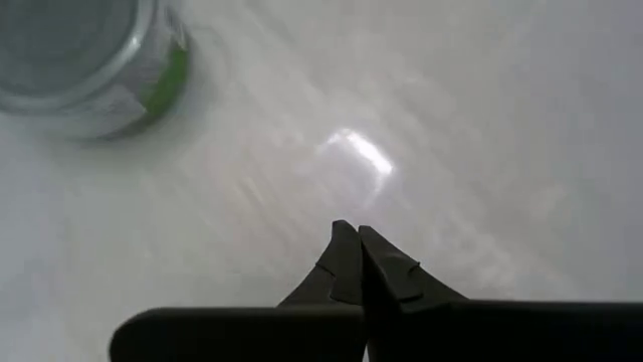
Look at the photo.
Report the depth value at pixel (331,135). 14.9 cm
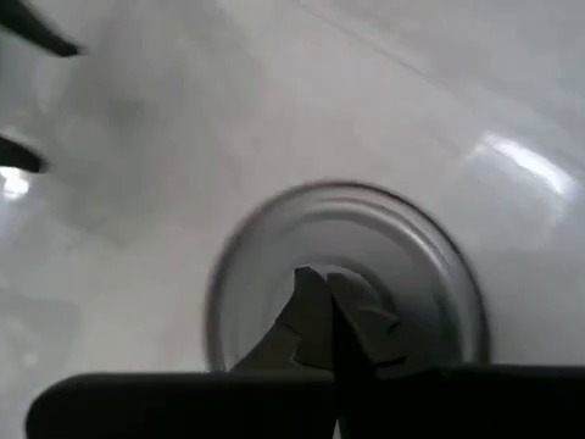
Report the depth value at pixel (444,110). 13.6 cm
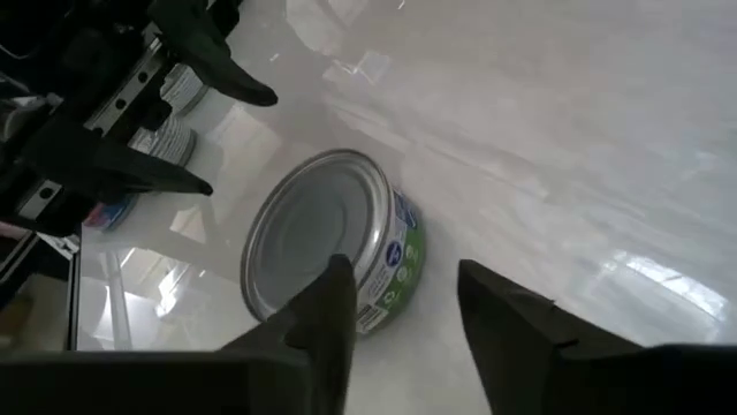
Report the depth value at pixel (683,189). 11.8 cm
